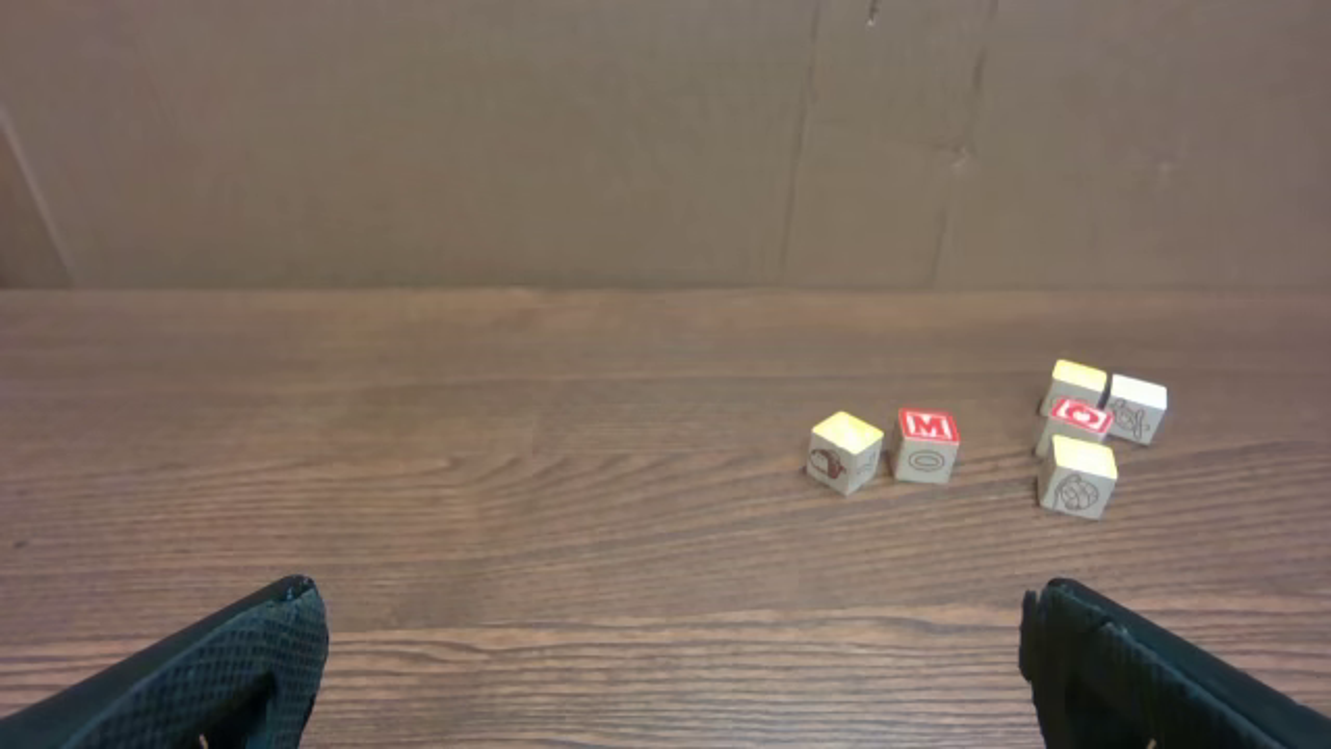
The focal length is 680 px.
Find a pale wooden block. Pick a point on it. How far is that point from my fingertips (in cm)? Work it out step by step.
Where the fingertips would meet: pixel (661, 615), depth ≈ 9.5 cm
Pale wooden block: pixel (847, 437), depth ≈ 37.4 cm
Ahead = object depth - fingertip depth = 37.4 - 9.5 = 27.9 cm
Right of the fingertips ≈ 10.0 cm
Down from the fingertips ≈ 0.0 cm
Total distance = √(ahead² + right² + down²) = √(27.9² + 10.0² + 0.0²) = 29.6 cm
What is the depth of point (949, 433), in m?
0.38
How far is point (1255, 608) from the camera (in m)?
0.32
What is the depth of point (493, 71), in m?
0.54
